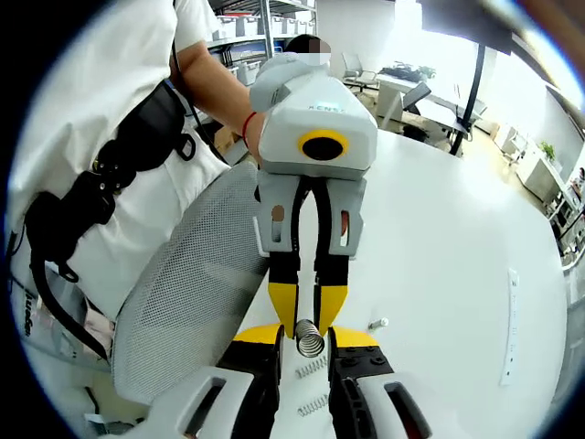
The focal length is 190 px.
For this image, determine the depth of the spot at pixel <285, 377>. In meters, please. 0.235
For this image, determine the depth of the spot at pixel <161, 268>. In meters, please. 0.219
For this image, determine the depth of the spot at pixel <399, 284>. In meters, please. 0.302
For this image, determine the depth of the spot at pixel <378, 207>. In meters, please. 0.398
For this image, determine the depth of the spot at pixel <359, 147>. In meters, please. 0.096
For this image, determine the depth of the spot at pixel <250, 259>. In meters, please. 0.340
